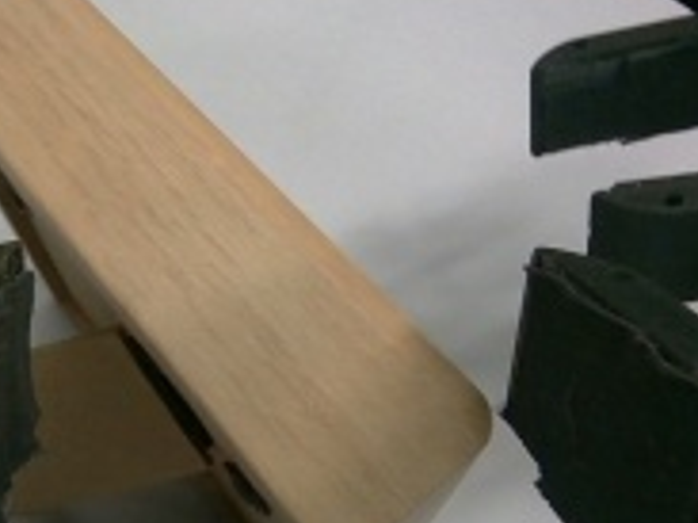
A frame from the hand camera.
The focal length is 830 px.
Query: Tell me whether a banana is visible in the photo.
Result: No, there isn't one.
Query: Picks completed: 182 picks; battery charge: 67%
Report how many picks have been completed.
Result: 182 picks have been completed.
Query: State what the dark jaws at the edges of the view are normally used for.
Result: Gripping and holding objects
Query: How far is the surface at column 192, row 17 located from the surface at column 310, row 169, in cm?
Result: ~10.2 cm.
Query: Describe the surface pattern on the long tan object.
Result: It has a fine wood-grain pattern running along its length.
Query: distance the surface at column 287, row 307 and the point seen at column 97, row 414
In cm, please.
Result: ~6.1 cm.
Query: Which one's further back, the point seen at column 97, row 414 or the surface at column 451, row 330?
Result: The surface at column 451, row 330.
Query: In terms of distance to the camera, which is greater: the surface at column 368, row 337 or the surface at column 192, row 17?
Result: The surface at column 192, row 17.
